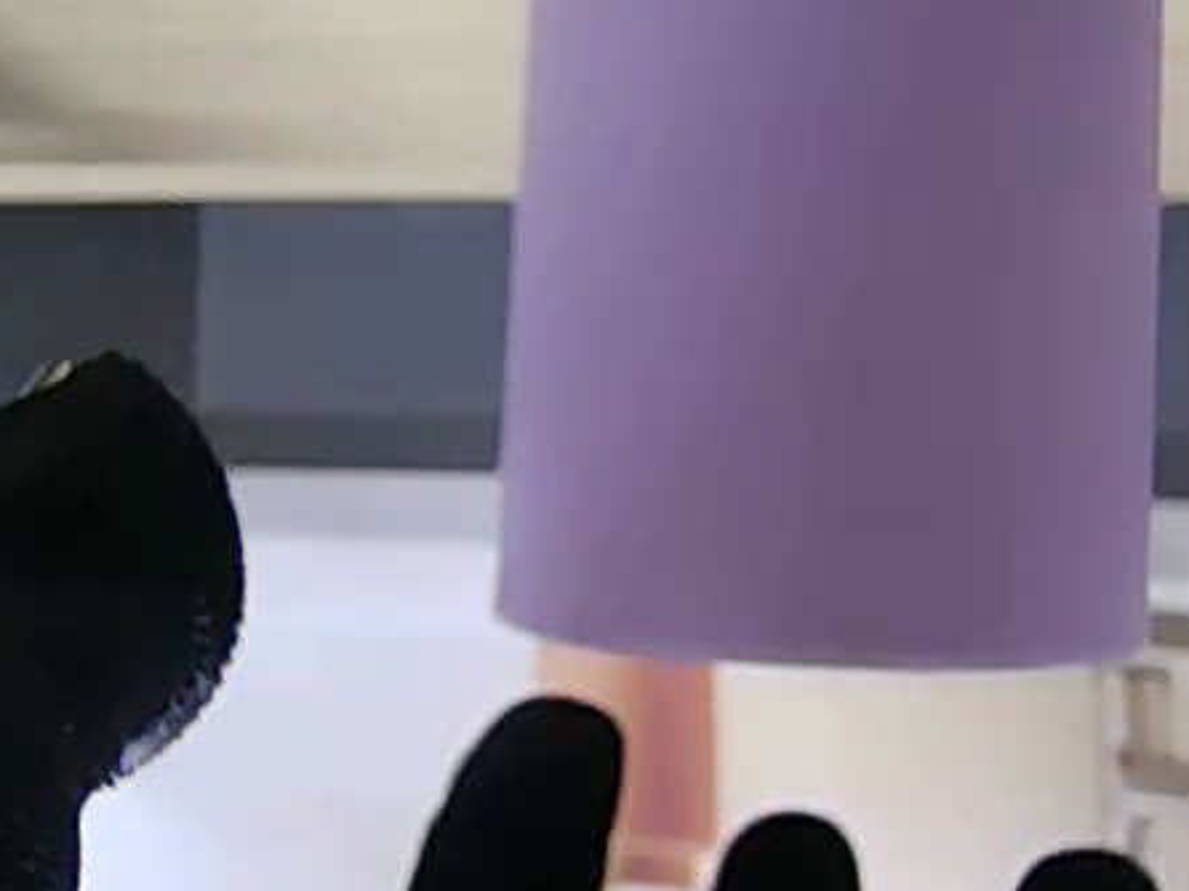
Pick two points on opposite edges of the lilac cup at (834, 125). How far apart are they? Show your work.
Physical size ≈ 5.9 cm
Endpoints: (525, 117), (1156, 134)
Apparent size = √((1156 − 525)² + (134 − 117)²) = 631 px
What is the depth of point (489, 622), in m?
0.53
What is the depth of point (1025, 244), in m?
0.13
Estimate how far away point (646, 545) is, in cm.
12.9
